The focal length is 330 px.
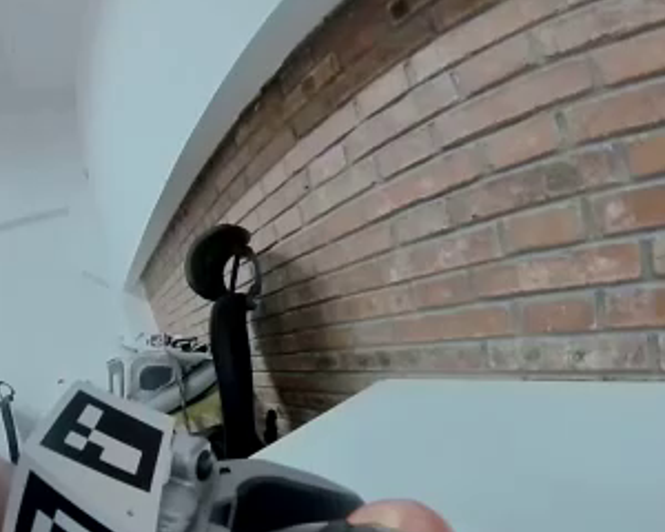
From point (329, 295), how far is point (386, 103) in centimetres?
39.4

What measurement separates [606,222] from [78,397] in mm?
504

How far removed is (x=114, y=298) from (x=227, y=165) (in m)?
1.659

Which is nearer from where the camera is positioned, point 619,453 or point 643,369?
point 619,453

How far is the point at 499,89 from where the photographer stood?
0.418 metres

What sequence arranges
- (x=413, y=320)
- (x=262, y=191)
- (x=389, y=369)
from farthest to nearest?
(x=262, y=191) → (x=389, y=369) → (x=413, y=320)

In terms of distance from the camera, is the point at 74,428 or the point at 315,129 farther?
the point at 315,129

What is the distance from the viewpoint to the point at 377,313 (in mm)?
638

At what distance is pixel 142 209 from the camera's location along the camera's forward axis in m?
1.234

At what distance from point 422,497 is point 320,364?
56.9 centimetres

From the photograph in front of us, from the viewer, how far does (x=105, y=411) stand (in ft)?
0.458

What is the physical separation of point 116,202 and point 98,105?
537mm

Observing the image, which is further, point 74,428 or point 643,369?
point 643,369

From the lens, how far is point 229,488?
0.568ft

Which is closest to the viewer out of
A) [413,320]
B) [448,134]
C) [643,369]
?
[643,369]

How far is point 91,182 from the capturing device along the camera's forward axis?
211.0 centimetres

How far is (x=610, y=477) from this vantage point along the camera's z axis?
0.184 m

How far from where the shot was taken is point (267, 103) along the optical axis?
0.792 m

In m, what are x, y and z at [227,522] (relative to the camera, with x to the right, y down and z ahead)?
(-0.066, 0.142, 0.154)

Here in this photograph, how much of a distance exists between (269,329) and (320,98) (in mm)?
611

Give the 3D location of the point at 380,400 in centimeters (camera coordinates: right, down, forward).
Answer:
(8.2, 23.1, 54.6)

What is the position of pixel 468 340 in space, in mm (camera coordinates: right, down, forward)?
(217, 111, 498)

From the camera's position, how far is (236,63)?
61.8 centimetres
